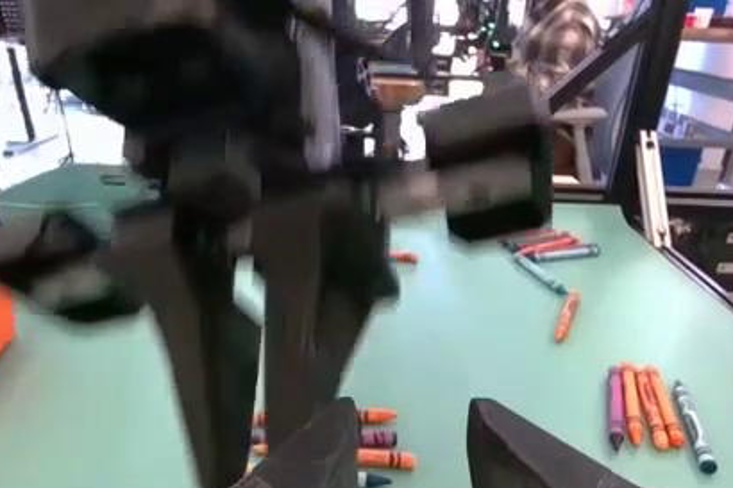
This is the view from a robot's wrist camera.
How far forward must the end effector still travel before its fingertips come level with the grey-blue crayon seen at (705, 458) (cm)? Answer in a sentence.
The approach-axis offset between the TCP and the grey-blue crayon seen at (705, 458) is 20.4 cm.
which direction should the robot hand go, and how much, to face the grey-blue crayon seen at (705, 458) straight on
Use cm. Answer in a sentence.
In the plane normal to the approach direction, the tool must move to align with the grey-blue crayon seen at (705, 458) by 19.9 cm right and 13.8 cm down.
how far forward must the claw go to be level with the pale purple crayon seen at (614, 369)
Use cm. Answer in a sentence.
To be level with the pale purple crayon seen at (614, 369), the gripper must still advance 29.2 cm.
Estimate how far the pale purple crayon seen at (614, 369) sits to the left or right of the gripper tips. Use cm. Answer in a sentence.
The lateral move that lines the hand up with the pale purple crayon seen at (614, 369) is 17.6 cm right.
